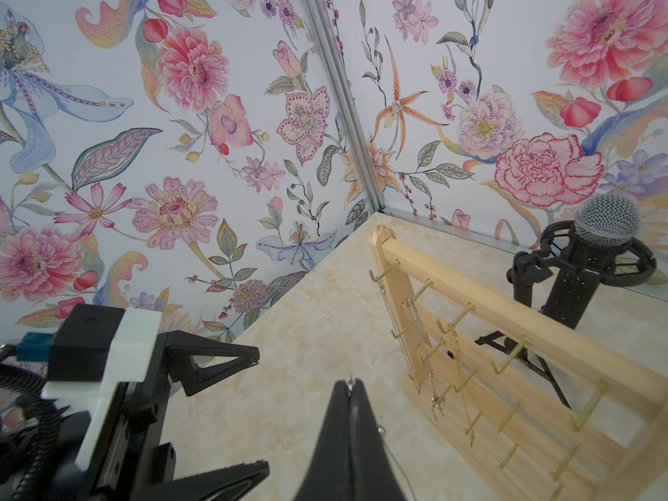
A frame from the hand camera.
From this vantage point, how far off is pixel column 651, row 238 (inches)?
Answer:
15.3
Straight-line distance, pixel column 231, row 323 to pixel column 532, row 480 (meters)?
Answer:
0.634
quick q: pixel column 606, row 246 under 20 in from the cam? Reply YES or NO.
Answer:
YES
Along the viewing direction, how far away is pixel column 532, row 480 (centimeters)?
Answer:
31.1
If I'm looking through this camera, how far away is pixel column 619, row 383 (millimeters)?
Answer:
136
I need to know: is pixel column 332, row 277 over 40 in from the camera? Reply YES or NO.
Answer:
NO
